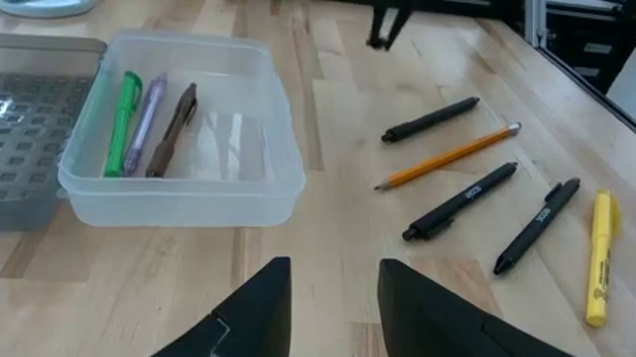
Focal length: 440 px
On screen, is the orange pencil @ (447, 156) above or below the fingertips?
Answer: above
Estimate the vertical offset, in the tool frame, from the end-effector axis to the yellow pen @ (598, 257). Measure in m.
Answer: down by 0.074
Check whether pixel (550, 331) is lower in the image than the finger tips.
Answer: yes
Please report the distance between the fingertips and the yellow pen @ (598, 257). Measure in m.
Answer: 0.248
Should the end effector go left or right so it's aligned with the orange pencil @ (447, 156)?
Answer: right
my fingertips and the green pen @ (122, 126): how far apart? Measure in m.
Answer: 0.262
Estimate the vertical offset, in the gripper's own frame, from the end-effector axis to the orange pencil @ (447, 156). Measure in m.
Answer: down by 0.035
